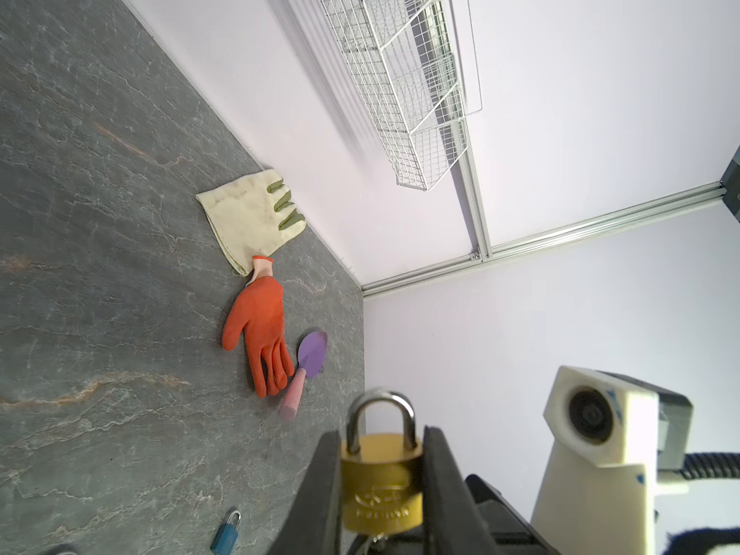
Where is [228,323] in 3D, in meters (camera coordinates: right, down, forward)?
(-0.194, 0.058, 0.433)

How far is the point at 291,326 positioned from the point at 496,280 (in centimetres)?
59.3

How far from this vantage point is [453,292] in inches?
36.07

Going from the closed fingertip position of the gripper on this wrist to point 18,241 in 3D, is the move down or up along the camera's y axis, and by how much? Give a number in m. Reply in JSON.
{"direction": "up", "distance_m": 0.078}

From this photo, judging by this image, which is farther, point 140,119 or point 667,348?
point 667,348

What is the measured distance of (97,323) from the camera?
0.990ft

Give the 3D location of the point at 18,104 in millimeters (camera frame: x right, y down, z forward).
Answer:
(-319, -147, 285)

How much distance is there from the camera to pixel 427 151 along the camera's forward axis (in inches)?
25.25

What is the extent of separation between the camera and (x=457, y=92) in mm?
524

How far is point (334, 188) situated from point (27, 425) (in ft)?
1.934

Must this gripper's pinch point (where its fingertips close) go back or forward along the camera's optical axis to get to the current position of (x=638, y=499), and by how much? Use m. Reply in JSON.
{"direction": "forward", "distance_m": 0.020}

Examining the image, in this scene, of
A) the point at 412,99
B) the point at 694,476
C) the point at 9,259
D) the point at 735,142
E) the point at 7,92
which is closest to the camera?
the point at 694,476

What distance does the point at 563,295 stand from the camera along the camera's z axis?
0.794 metres

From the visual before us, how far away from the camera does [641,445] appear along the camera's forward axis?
0.116 metres

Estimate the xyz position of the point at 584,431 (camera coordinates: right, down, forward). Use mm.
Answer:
(92, 61, 132)

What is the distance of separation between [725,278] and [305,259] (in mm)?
937

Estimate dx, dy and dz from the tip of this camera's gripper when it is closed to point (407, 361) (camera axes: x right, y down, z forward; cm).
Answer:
(10.4, 16.8, 77.3)

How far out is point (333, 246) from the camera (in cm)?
86.7

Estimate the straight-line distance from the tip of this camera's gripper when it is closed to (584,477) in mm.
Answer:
101

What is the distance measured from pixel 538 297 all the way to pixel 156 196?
84.2 cm

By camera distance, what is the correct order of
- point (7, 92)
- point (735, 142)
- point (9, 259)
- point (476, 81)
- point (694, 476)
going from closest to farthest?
point (694, 476) → point (9, 259) → point (7, 92) → point (476, 81) → point (735, 142)

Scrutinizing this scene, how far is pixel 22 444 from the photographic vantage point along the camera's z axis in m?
0.239

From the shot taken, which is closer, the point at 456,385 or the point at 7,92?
the point at 7,92

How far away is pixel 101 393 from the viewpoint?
29.2 cm

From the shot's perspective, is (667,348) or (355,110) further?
(667,348)

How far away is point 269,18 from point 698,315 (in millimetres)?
997

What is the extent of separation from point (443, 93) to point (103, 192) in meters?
0.500
